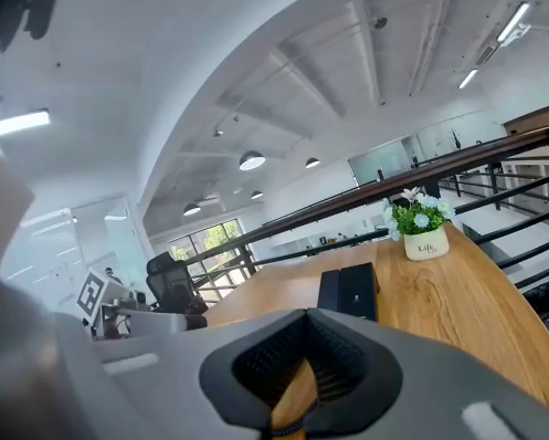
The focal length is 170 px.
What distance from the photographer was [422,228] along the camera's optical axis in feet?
1.037

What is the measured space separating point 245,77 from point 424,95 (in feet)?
14.910

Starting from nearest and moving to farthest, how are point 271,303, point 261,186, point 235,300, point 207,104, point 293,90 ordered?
point 271,303, point 235,300, point 207,104, point 293,90, point 261,186

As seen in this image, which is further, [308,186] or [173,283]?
[308,186]

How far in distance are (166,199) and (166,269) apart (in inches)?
157.85

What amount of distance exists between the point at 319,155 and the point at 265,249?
12.600 ft

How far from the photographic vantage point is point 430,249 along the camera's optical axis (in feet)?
1.010

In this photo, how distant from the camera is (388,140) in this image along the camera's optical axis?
12.681 ft

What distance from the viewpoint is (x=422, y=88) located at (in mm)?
2734

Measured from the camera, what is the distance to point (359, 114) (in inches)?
157.81

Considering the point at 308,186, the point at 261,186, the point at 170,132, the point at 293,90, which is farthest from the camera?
the point at 261,186

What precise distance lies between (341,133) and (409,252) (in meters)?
5.198

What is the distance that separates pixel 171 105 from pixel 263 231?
5.031ft

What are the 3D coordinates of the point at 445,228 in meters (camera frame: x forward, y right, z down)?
(0.389, 0.577, 0.022)

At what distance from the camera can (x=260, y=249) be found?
639.5 cm

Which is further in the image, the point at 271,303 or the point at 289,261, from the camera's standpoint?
the point at 289,261

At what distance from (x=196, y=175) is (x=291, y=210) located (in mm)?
3210

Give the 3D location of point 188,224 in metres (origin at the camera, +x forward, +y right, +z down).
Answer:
(5.089, -2.681, 0.136)

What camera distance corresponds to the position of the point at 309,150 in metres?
5.100

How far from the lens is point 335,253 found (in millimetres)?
709

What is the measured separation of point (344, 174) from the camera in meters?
4.784

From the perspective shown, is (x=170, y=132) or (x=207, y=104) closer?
(x=207, y=104)

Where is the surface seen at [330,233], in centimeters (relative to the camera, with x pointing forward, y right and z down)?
(488.3, 170.9, 42.0)
